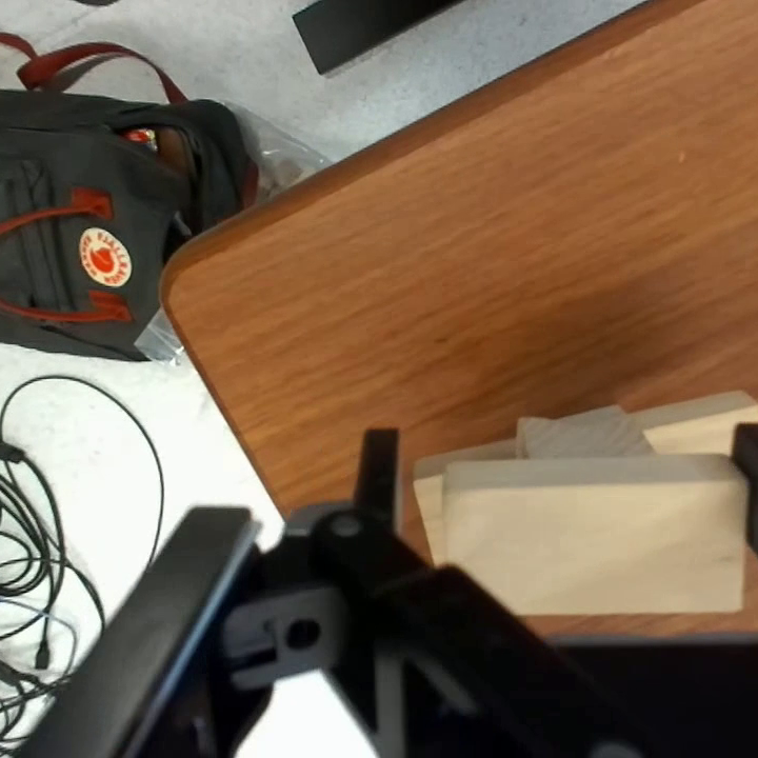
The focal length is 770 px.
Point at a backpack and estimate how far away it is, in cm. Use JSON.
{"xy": [54, 222], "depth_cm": 76.4}
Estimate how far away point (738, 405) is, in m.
0.186
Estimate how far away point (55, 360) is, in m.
0.963
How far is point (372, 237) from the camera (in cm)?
22.2
